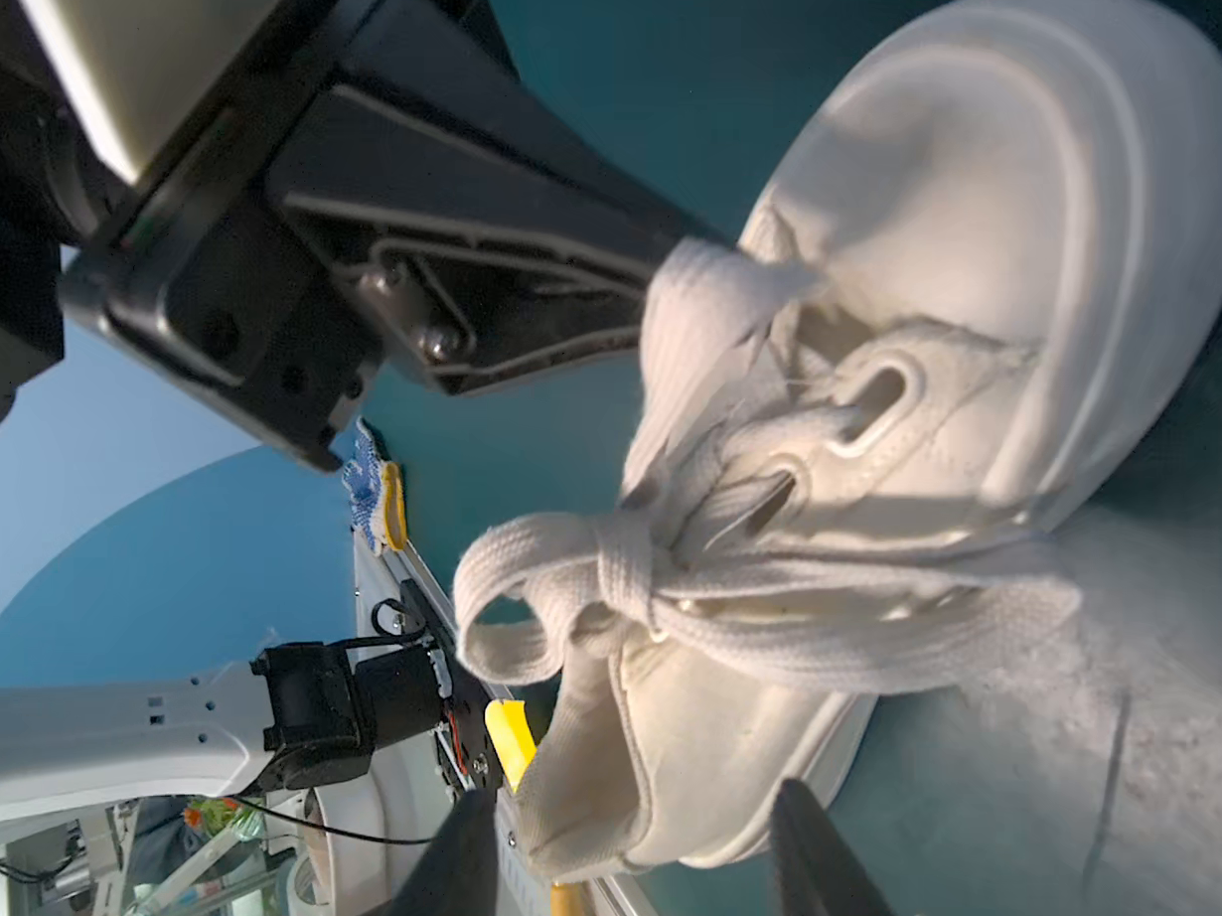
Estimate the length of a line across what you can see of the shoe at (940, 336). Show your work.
True size ≈ 23.1 cm
Opposite edges: (571, 879), (1164, 9)
Size in the image = √((1164 − 571)² + (879 − 9)²) = 1053 px
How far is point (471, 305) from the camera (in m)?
0.142
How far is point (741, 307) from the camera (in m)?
0.105
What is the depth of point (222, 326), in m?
0.112
